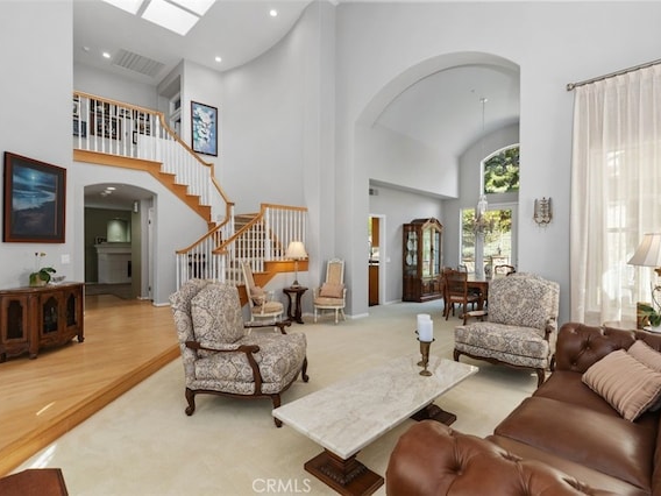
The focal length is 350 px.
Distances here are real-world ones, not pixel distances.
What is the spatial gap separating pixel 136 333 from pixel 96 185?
3504mm

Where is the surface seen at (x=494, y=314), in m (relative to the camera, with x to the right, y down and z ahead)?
(1.94, 0.79, 4.04)

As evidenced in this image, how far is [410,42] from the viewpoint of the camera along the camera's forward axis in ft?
18.5

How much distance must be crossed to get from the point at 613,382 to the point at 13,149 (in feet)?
19.0

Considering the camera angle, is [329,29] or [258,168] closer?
[329,29]

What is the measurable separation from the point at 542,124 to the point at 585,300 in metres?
2.16

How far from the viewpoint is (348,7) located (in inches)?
262

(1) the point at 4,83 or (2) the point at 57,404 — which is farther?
(1) the point at 4,83

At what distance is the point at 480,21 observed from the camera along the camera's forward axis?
4743 millimetres

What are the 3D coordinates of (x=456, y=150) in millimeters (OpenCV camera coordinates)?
(3634, -2790, 9862)

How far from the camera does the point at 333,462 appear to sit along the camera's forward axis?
2121mm

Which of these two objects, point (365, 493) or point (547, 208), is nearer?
point (365, 493)

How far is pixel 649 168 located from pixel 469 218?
22.0ft

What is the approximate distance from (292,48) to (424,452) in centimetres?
804

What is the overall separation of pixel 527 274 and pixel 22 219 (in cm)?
581

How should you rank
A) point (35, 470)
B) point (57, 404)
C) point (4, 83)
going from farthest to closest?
point (4, 83) → point (57, 404) → point (35, 470)

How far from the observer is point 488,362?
3.82 m

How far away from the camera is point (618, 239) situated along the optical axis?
3.50 meters

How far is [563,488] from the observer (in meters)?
0.90

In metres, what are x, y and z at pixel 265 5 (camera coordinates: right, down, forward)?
(-1.24, -4.70, 6.83)

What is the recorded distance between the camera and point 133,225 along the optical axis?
9.32 meters

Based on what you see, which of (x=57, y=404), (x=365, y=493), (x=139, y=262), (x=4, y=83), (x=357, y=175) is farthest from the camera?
(x=139, y=262)

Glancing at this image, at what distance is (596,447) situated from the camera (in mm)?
1543
